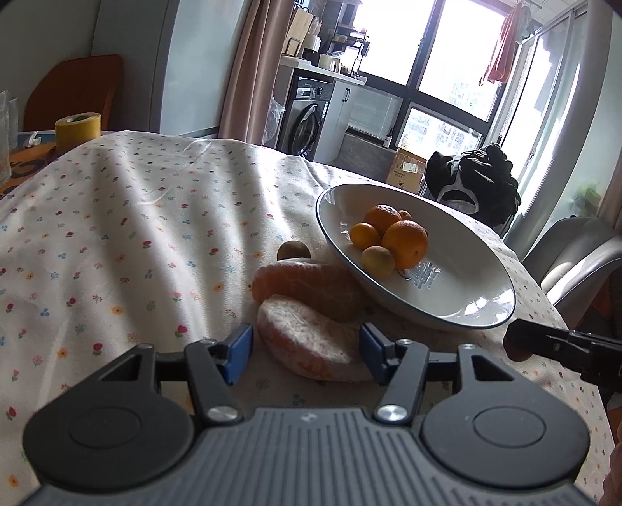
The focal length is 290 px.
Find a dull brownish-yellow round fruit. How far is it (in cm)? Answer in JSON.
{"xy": [376, 259], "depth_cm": 22.7}
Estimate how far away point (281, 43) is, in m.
0.961
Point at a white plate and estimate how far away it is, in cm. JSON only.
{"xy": [461, 285], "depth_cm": 26.4}
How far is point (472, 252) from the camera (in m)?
0.285
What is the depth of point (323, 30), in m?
2.096
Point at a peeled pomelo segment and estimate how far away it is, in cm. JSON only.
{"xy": [316, 346], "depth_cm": 14.7}
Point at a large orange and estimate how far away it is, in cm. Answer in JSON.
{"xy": [404, 238], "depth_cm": 23.4}
